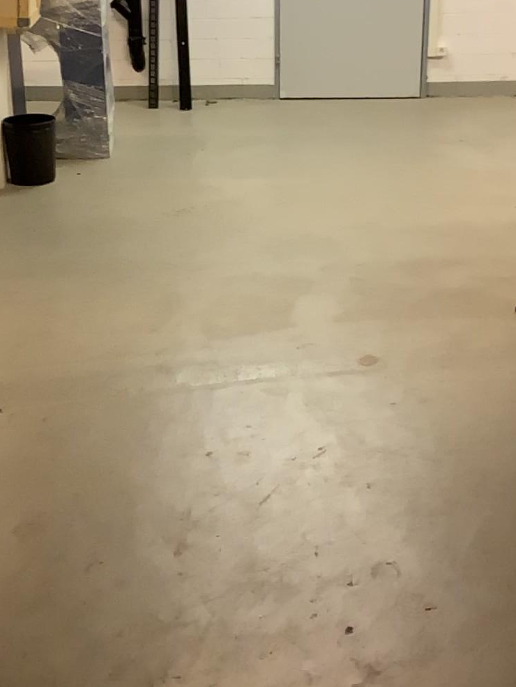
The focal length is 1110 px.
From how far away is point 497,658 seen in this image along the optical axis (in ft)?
8.15

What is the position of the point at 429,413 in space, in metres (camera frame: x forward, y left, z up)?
(3.51, -0.53, -0.21)

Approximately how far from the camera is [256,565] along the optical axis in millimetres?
2803

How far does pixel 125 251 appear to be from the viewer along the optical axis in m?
4.93

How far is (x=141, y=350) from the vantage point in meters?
3.97

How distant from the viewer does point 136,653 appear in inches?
98.5

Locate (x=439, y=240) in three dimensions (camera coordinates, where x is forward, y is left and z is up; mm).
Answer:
(4967, -806, 457)

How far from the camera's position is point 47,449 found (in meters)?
3.33

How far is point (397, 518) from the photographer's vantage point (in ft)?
9.78

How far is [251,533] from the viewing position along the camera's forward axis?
293cm

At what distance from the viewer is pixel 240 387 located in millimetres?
3704
